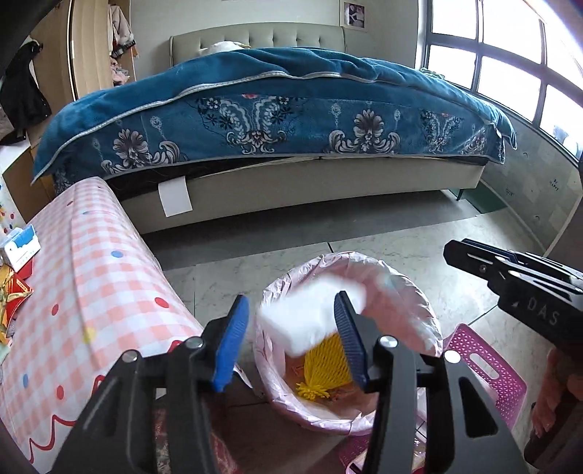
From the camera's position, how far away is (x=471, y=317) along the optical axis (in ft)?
1.750

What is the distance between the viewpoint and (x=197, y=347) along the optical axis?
0.072m

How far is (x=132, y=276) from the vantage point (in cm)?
17.1

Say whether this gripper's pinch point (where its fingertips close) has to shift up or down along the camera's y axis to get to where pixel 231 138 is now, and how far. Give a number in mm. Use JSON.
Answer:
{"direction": "up", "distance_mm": 277}

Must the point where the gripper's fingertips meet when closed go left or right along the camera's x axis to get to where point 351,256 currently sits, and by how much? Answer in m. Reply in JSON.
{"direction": "right", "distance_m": 0.099}

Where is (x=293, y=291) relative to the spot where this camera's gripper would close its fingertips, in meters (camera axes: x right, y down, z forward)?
(0.005, 0.032, 0.198)

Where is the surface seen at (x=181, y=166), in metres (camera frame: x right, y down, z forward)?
(-0.267, -0.196, 0.479)

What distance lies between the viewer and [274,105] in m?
0.421

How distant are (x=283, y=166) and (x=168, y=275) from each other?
19.41 inches

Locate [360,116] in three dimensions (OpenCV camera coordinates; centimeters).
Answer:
(17.4, -32.4, 47.6)

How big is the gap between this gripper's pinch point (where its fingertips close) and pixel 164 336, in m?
0.094

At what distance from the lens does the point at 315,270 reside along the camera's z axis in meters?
0.345

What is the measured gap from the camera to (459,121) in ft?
1.674

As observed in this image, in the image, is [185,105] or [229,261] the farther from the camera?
[229,261]

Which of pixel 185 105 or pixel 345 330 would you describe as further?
pixel 185 105

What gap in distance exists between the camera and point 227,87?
366 millimetres

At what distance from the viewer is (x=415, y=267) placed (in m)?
0.680

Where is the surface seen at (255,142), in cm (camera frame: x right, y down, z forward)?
(-8.1, -23.9, 47.7)

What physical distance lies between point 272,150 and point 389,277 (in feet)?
1.256

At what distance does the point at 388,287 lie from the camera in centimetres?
33.9

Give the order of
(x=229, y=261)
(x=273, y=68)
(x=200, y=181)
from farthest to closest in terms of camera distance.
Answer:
(x=229, y=261) > (x=200, y=181) > (x=273, y=68)

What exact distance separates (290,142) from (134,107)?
1.216 feet

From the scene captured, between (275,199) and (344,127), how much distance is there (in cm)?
28.2

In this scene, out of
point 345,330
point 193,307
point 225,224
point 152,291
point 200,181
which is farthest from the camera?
point 225,224

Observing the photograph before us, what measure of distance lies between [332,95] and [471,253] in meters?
0.470

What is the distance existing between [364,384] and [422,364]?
0.083 ft

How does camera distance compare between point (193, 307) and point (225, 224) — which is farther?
point (225, 224)
